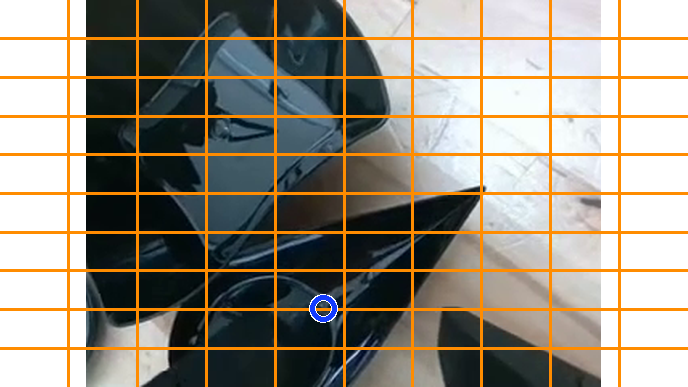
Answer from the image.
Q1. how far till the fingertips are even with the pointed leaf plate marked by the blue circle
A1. 1.0 inches along the approach axis.

